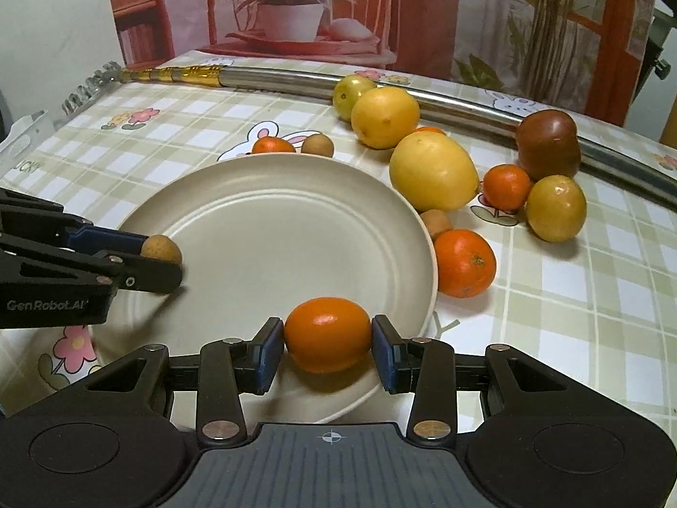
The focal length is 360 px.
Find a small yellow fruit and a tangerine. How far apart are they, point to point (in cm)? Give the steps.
Small yellow fruit: pixel (385, 113), depth: about 27.5 cm
Tangerine: pixel (326, 330), depth: about 12.9 cm
Gap across the image: about 14.3 cm
Depth gap = 27.5 - 12.9 = 14.6 cm
Straight-line distance = sqrt(gap across the image^2 + depth gap^2) = sqrt(14.3^2 + 14.6^2) = 20.4 cm
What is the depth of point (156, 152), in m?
0.33
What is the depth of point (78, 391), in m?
0.06
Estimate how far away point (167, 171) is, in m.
0.30
